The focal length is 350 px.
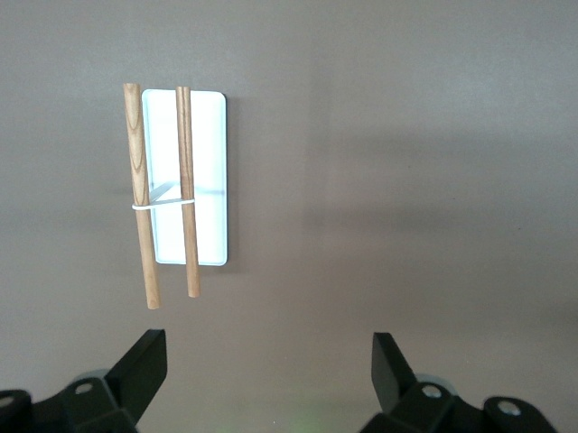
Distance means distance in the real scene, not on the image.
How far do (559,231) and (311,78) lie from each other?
0.421m

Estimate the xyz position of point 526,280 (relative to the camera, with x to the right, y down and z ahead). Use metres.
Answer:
(0.360, 0.093, 0.531)

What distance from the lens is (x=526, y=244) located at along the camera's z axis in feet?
1.682

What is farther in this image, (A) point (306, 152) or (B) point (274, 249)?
(B) point (274, 249)

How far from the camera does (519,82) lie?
1.463 ft

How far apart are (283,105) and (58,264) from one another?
40.5cm

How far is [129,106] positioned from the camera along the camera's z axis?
1.080 feet

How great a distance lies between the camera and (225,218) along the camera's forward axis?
0.493 meters

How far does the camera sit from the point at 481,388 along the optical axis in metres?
0.591

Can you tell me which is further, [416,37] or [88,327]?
[88,327]

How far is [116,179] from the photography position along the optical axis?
48.0cm

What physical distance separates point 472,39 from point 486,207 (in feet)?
0.729

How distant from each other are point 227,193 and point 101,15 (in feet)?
0.859

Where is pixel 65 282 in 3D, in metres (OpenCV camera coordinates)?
(-0.343, 0.095, 0.526)

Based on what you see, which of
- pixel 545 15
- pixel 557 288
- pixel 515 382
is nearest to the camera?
pixel 545 15

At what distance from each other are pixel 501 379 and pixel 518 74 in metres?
0.482

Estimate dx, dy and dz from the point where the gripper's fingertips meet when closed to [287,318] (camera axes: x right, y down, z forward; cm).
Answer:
(0.4, 9.2, 38.3)

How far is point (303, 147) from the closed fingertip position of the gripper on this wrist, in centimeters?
34.5

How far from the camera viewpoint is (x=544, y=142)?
18.46 inches

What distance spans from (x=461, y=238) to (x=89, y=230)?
1.767 ft

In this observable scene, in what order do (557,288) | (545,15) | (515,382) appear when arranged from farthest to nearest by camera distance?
(515,382), (557,288), (545,15)

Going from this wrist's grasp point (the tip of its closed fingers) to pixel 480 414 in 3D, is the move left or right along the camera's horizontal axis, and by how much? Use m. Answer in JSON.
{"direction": "right", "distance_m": 0.066}

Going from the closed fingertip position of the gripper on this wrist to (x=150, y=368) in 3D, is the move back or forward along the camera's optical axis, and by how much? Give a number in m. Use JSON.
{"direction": "back", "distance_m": 0.028}

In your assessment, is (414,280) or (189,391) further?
(189,391)

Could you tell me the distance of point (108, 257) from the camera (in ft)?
1.687

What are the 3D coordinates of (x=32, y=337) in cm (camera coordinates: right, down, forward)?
(-41.5, 18.8, 55.4)

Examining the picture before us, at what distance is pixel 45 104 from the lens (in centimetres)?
45.0
